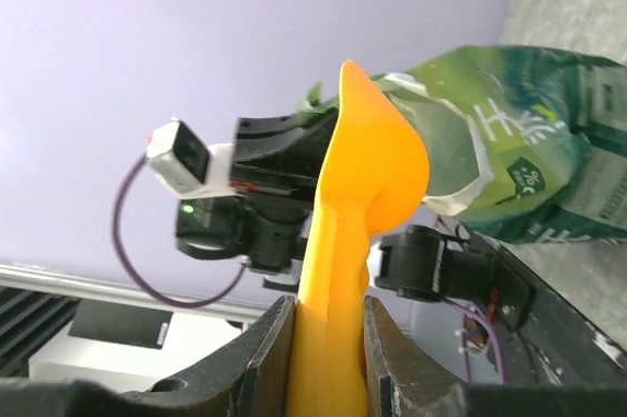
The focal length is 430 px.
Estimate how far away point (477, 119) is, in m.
0.270
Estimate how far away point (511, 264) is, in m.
0.518
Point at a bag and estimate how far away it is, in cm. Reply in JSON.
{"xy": [553, 147], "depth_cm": 26.7}
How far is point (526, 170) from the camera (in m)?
0.269
